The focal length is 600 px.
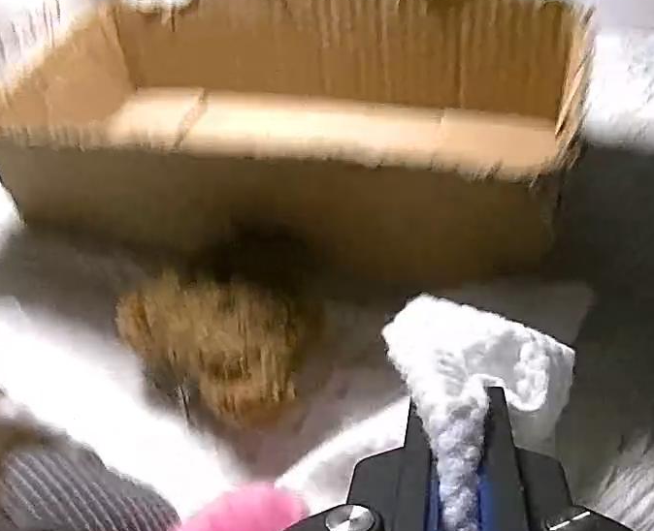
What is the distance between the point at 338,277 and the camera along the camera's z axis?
217 millimetres

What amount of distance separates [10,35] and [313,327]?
35.4cm

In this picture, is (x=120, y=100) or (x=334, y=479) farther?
(x=120, y=100)

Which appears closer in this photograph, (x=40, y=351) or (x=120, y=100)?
(x=40, y=351)

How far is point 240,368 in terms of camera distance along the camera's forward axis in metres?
0.177

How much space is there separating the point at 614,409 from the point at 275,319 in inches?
4.28

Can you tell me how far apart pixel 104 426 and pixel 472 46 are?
22.0 cm

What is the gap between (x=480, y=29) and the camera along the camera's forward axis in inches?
9.68

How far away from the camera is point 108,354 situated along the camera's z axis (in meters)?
0.222

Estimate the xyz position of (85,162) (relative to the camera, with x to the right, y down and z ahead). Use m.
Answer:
(-0.093, -0.037, 0.212)

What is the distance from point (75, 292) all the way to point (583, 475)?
21.3 cm

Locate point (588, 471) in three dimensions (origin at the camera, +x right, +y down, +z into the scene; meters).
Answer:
(0.073, 0.061, 0.154)

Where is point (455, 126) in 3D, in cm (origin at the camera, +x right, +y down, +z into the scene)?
(6.0, -6.6, 27.4)

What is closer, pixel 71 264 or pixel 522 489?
pixel 522 489

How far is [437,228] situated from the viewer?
0.569ft

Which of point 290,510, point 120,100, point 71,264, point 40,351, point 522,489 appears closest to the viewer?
point 522,489

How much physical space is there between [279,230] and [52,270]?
5.06 inches

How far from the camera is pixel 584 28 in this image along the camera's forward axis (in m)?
0.205

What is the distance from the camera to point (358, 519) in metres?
0.078

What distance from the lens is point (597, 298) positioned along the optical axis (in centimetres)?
19.3

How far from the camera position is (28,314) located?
0.245 meters

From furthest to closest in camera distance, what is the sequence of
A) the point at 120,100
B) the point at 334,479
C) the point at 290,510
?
the point at 120,100 > the point at 334,479 > the point at 290,510

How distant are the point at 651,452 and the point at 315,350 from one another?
0.371 feet
